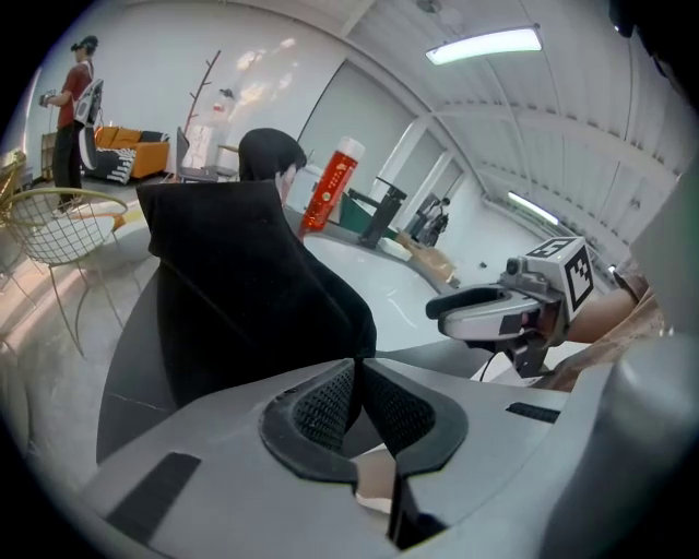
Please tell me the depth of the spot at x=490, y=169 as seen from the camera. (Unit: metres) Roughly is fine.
around 2.7 meters
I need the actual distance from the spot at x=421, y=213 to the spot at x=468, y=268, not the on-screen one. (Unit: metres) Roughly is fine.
around 2.3 meters
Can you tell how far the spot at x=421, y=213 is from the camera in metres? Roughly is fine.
around 3.8 meters
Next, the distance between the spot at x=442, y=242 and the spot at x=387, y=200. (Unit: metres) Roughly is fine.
around 4.7 meters
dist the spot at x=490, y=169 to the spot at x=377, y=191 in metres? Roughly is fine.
around 2.7 meters
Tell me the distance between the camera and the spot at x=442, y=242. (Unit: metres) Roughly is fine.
around 4.4 meters
